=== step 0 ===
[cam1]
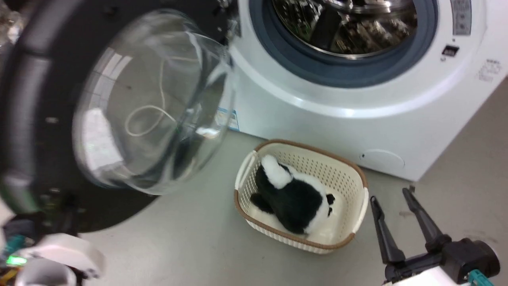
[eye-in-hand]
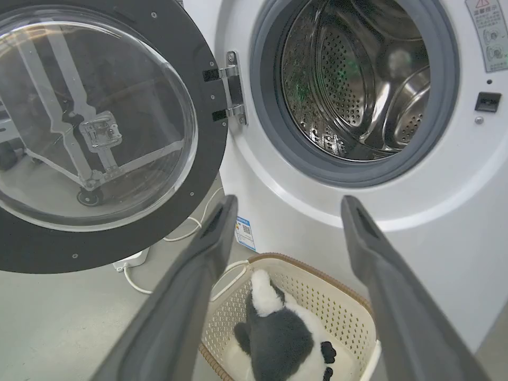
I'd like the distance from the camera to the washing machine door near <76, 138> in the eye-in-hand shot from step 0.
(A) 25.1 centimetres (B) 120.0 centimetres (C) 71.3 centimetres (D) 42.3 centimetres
(D)
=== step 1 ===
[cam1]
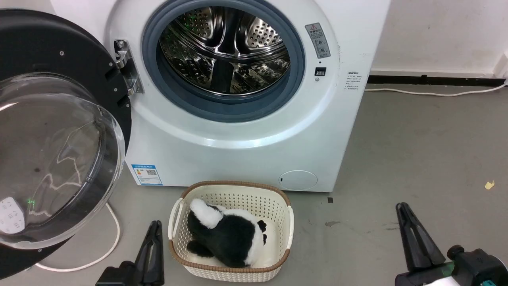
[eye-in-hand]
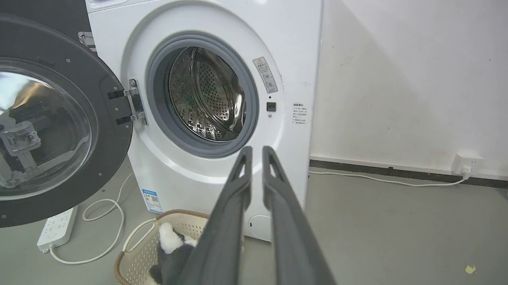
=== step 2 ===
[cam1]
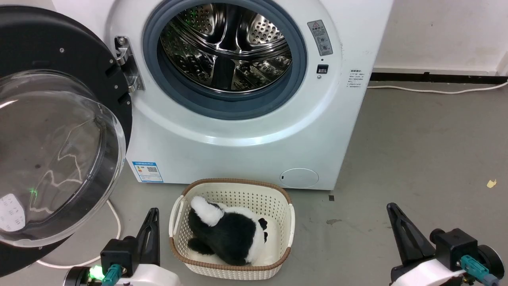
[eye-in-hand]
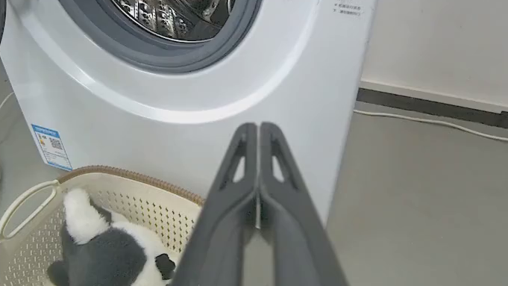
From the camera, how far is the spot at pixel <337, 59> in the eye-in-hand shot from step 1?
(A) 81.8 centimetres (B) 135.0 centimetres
(A)
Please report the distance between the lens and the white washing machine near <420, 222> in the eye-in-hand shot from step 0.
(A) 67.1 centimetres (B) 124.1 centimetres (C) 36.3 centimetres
(C)
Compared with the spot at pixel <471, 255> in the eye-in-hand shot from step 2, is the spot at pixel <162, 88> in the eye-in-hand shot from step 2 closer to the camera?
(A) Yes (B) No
(A)
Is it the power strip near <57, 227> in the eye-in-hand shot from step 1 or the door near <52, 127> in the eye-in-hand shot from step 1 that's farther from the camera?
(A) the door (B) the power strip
(B)
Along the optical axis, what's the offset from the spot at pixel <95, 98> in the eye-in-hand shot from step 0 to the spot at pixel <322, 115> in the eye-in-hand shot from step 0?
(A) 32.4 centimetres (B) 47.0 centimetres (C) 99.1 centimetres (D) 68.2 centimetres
(A)
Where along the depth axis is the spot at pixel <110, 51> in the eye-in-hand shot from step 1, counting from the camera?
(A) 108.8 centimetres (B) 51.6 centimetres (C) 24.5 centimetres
(B)
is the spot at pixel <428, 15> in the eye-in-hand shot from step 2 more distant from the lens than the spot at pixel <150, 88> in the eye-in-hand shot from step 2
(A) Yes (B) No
(A)
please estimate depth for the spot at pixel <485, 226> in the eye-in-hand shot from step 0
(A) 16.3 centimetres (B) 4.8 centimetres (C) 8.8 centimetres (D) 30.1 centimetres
(D)
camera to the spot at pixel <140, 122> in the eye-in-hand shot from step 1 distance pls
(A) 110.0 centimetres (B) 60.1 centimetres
(B)
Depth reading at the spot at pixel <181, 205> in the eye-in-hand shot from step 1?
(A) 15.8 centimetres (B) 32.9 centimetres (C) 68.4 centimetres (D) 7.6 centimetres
(C)
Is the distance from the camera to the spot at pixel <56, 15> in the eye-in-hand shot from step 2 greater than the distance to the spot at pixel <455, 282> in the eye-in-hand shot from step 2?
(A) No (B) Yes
(A)
